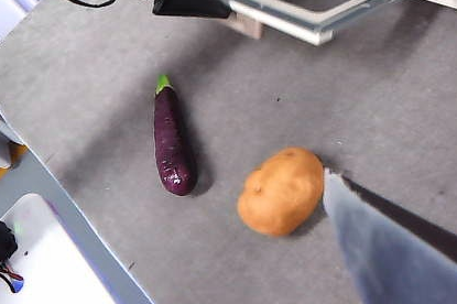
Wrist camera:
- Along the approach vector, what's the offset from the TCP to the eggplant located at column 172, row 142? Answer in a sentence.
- Measured along the approach axis, the fingertips are short of the eggplant located at column 172, row 142 by 389 mm.
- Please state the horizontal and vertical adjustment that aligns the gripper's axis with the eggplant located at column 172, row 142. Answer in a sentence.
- Aligning the claw with the eggplant located at column 172, row 142 in the gripper's frame takes 10 mm right and 187 mm down.
